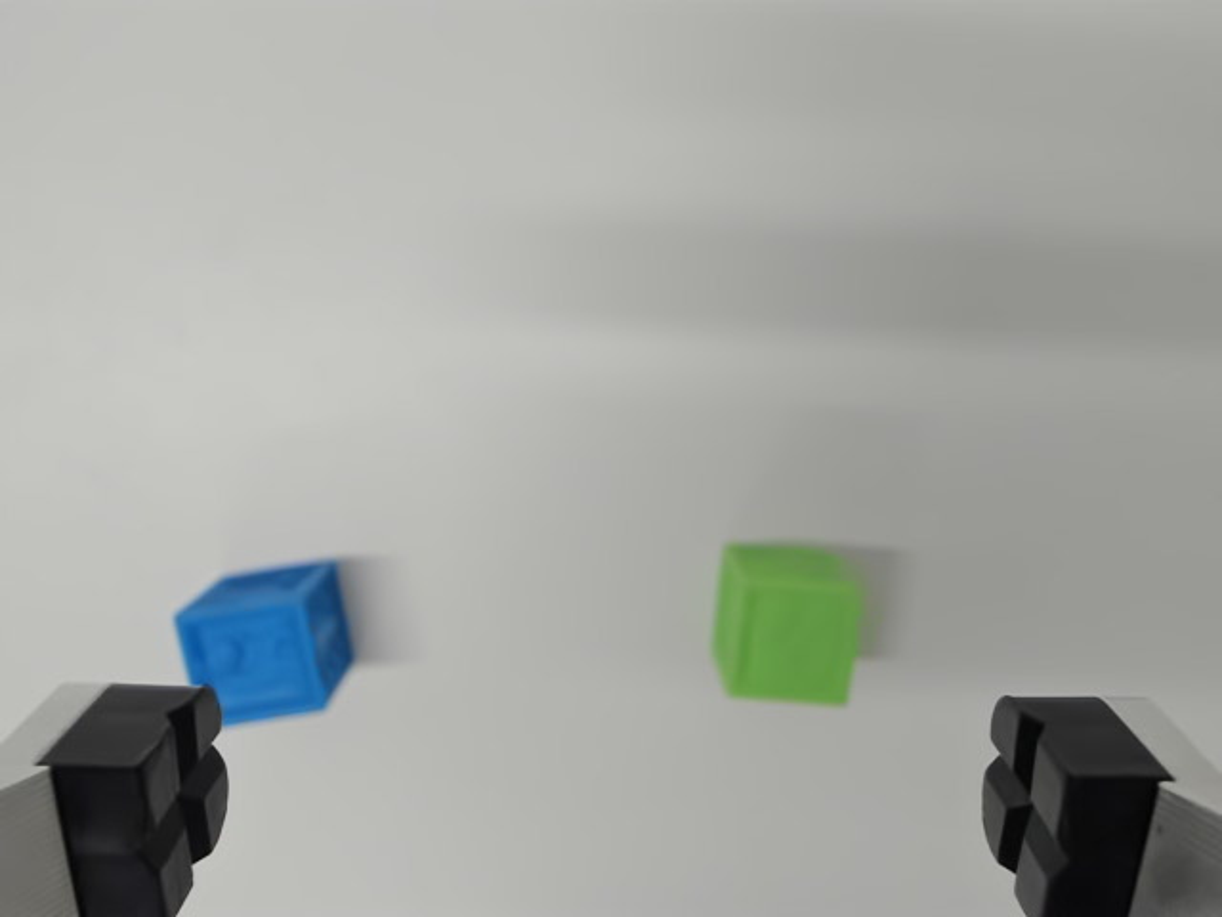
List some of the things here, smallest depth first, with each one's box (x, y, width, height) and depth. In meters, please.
- blue block: [176, 562, 177, 162], 0.405 m
- green block: [714, 544, 147, 161], 0.417 m

